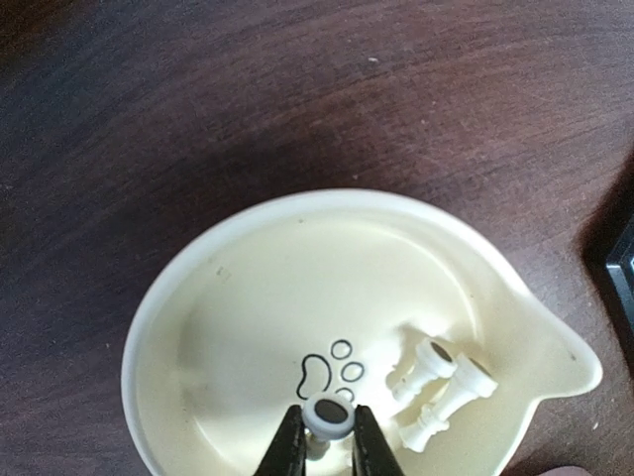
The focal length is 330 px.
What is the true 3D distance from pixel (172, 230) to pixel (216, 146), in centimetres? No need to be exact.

Approx. 3 cm.

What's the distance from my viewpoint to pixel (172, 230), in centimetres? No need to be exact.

Approx. 11 cm.

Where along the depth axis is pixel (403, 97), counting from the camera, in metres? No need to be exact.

Approx. 0.11 m.

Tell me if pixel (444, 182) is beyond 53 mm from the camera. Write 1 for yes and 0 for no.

1

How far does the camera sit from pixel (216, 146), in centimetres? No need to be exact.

Approx. 11 cm.

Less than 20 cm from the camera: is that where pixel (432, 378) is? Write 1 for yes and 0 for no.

1

